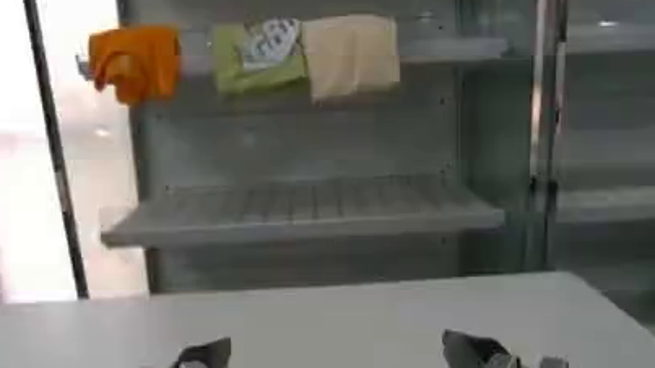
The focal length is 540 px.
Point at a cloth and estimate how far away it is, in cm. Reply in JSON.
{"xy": [348, 43], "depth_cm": 110.3}
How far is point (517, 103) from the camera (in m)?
1.12
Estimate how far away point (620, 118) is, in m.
1.52
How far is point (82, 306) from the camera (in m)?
0.65
